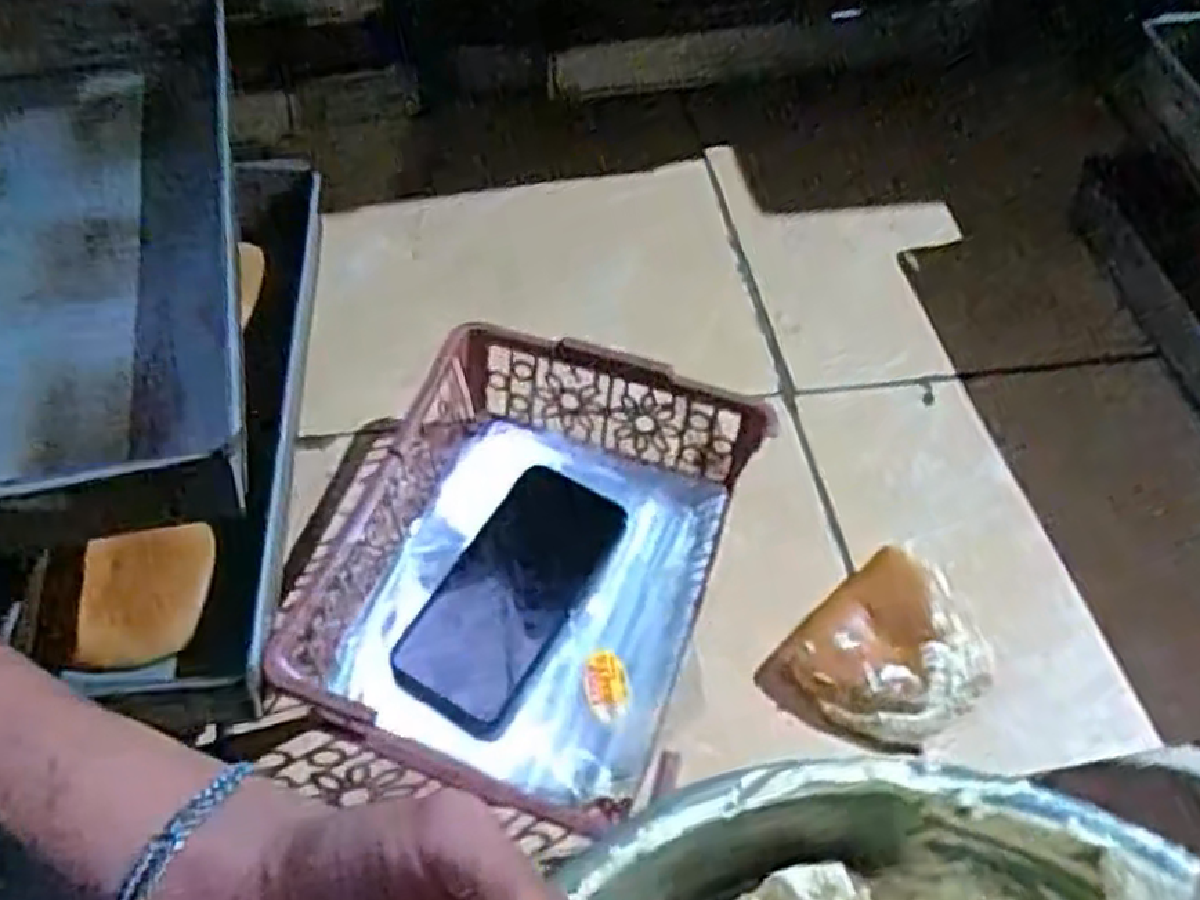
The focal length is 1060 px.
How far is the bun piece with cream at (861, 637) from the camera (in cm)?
63.9
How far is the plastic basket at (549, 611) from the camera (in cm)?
66.3
